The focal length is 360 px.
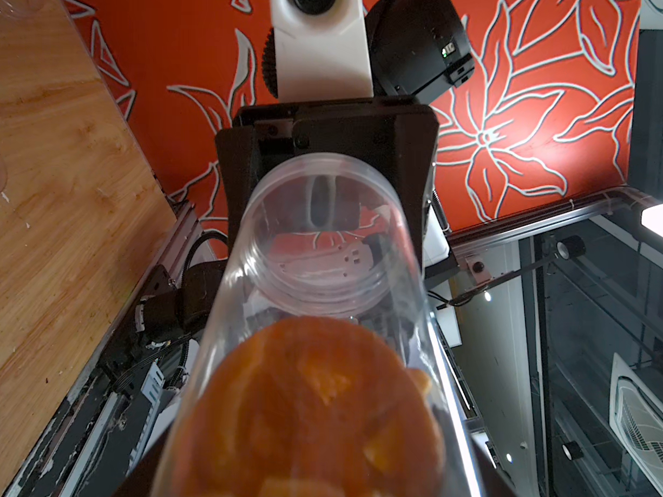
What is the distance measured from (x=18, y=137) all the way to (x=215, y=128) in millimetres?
368

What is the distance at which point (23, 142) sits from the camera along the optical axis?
15.03 inches

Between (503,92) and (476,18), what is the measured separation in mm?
144

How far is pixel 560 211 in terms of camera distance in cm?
84.7

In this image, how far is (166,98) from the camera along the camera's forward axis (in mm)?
671

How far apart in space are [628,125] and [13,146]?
1.05 metres

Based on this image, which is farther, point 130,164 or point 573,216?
point 573,216

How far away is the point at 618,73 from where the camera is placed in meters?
0.72

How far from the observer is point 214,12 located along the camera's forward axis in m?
0.61

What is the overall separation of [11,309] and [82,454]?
157mm

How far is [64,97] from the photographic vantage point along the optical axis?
464mm

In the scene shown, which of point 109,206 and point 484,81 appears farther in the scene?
point 484,81

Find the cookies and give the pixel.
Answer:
[311,412]

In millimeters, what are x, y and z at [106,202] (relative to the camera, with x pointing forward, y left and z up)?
(498, 324, 63)

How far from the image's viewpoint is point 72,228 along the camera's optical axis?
0.42m

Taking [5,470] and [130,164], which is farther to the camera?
[130,164]

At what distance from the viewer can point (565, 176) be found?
825mm

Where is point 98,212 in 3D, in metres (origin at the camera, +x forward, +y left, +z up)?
(0.477, 0.322, 0.047)
